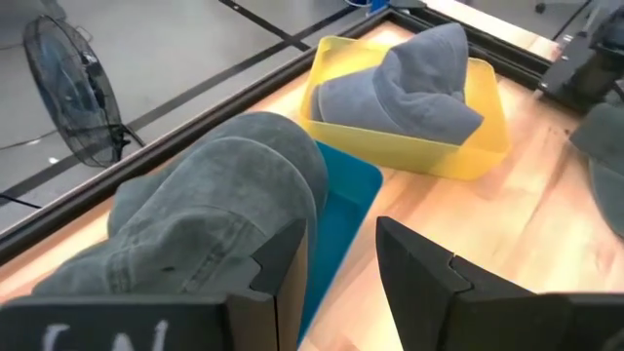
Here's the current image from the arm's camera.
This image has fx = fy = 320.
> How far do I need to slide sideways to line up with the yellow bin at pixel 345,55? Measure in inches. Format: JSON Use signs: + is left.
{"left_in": -1.4}
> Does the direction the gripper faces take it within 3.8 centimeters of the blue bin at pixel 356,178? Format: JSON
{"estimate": false}
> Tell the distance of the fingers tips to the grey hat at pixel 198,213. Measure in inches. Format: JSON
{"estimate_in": 6.3}
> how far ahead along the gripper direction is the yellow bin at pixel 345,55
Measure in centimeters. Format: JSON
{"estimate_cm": 43.0}
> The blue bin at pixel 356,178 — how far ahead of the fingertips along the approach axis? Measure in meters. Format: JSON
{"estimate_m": 0.241}
